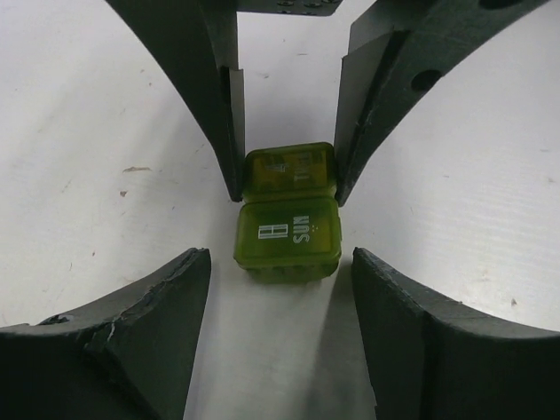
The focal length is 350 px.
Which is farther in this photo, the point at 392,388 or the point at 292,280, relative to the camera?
the point at 292,280

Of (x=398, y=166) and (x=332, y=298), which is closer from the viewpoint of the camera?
(x=332, y=298)

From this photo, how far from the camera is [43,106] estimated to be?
0.233 metres

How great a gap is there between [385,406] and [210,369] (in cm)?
7.1

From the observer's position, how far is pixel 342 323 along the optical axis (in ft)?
0.465

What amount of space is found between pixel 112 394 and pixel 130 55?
0.805 feet

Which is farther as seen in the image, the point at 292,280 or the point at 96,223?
the point at 96,223

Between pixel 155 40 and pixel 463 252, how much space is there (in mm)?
142

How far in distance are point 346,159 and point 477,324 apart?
77mm

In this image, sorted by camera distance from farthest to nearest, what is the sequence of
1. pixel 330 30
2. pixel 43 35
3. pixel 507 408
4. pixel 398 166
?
pixel 43 35 > pixel 330 30 > pixel 398 166 > pixel 507 408

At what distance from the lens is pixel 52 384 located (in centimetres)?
5.5

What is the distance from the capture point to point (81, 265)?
0.553 feet

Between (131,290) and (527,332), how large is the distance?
0.302 feet

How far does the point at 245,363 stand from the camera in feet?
0.453

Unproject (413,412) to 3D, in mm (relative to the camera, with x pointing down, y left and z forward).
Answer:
(46, -31, 78)

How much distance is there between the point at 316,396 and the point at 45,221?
0.535 feet

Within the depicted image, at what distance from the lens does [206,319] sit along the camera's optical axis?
0.149 meters

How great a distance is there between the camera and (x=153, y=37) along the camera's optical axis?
82 mm

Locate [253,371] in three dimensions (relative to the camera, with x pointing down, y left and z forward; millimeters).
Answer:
(64, 11, 136)

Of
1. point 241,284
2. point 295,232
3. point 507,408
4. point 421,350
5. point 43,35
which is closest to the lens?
point 507,408

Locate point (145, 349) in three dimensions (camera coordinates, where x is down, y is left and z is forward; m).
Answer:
(0.034, 0.033, 0.083)

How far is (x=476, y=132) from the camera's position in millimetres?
181

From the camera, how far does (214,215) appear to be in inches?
6.87
